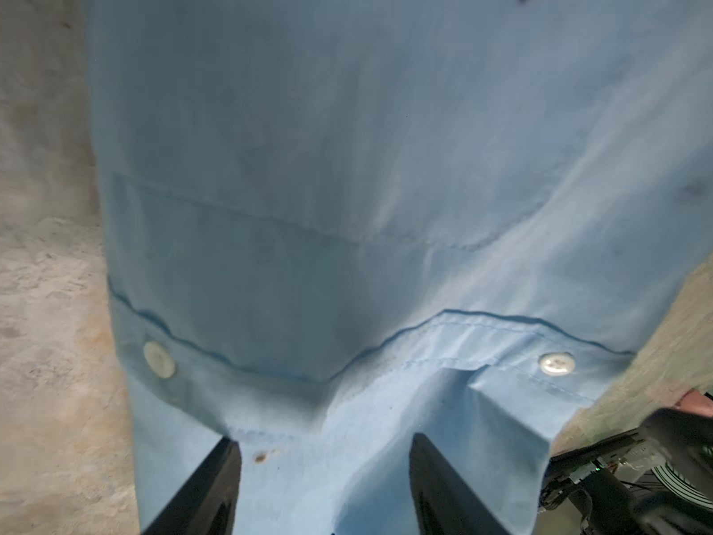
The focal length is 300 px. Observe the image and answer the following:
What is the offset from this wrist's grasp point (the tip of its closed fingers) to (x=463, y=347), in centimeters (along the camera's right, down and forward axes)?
(5.0, -2.5, 2.5)

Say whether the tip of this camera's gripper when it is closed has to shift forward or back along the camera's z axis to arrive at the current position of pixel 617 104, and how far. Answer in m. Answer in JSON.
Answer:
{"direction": "back", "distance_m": 0.021}

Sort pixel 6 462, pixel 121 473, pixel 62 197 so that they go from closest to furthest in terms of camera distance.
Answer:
pixel 62 197 < pixel 6 462 < pixel 121 473

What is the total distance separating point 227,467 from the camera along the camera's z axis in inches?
2.95

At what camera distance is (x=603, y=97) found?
0.070 m

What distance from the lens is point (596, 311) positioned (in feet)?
0.365

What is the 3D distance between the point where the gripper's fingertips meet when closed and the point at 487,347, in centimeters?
7.1

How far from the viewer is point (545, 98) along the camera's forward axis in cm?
6.9

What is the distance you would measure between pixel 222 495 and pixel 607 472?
1.757ft

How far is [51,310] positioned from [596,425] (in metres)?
0.528

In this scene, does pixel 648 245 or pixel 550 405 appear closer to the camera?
pixel 648 245

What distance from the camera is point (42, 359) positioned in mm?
107

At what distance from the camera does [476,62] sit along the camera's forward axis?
0.211 ft

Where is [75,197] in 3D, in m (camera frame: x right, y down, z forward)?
(-0.093, -0.022, 0.090)

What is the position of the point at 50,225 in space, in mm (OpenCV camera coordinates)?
(-104, -13, 91)

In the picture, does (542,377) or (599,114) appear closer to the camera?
(599,114)

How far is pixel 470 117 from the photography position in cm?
6.8

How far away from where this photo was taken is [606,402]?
0.372m

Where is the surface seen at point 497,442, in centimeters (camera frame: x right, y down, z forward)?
(6.5, 7.7, 14.7)

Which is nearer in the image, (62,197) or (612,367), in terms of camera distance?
(62,197)

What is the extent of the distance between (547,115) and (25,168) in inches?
5.64

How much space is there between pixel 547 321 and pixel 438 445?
8.7 cm

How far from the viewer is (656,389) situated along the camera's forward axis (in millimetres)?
415

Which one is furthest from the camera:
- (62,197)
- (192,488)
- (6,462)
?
(6,462)

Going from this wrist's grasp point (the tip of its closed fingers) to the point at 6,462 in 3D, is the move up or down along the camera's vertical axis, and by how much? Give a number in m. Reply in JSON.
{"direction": "down", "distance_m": 0.032}

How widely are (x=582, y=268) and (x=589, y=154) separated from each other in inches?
1.57
